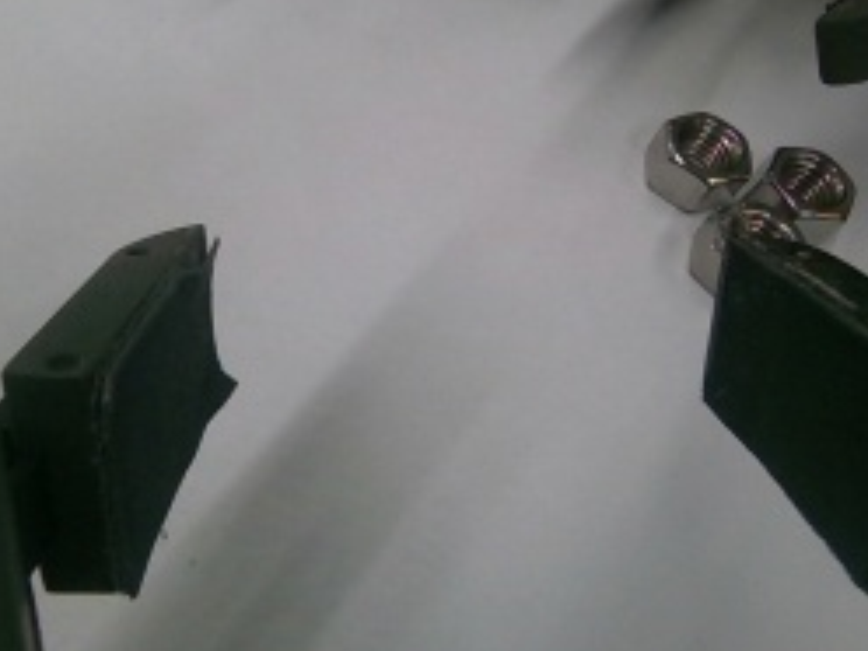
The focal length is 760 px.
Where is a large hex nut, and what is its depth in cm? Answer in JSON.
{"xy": [803, 190], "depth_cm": 17.4}
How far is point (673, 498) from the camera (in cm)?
14.6
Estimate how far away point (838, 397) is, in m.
0.08
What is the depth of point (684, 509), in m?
0.14
